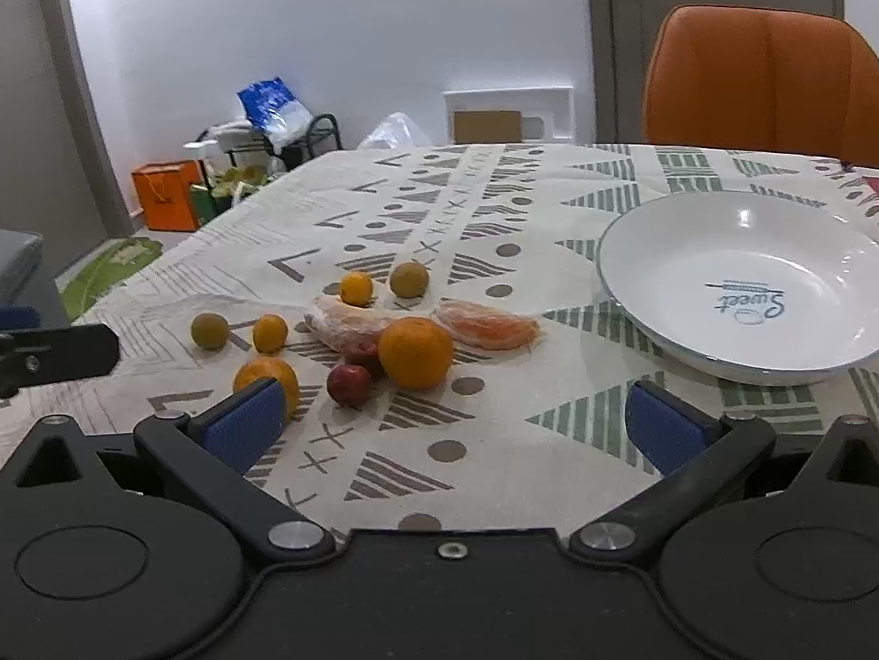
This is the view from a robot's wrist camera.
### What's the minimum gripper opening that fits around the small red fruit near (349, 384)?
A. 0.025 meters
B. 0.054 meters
A.

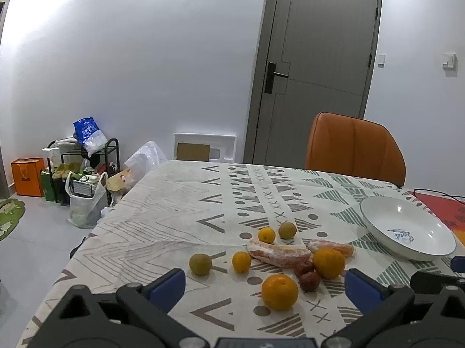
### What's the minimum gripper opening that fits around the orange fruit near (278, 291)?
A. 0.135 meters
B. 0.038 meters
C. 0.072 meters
B.

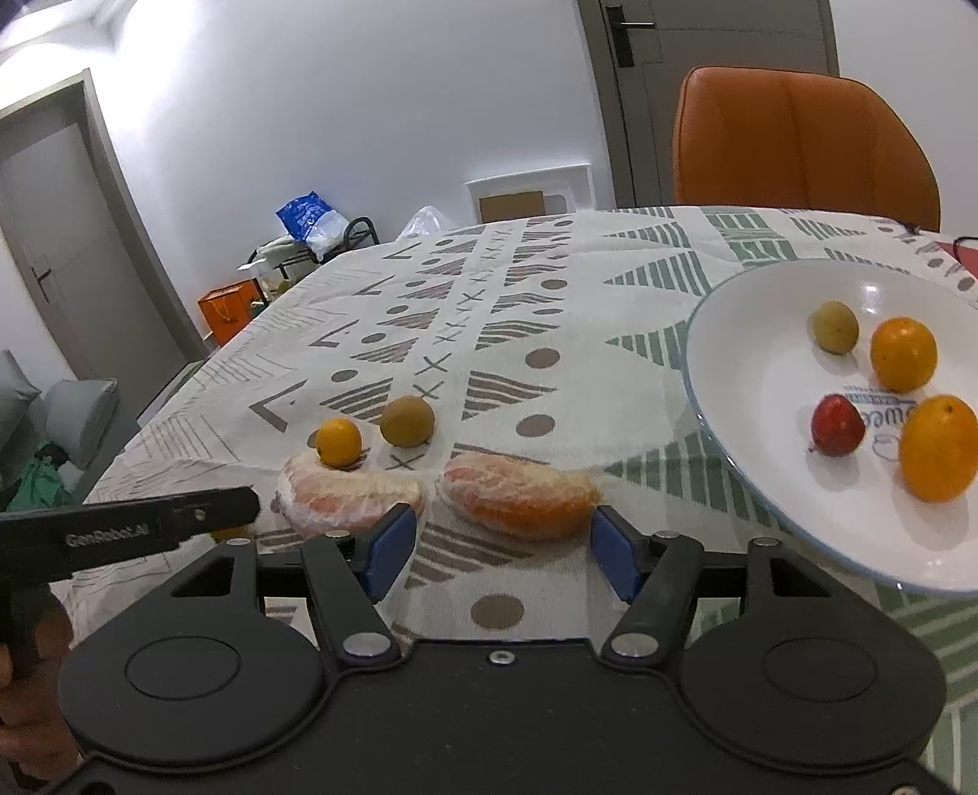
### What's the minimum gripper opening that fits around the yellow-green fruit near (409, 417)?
0.027 meters

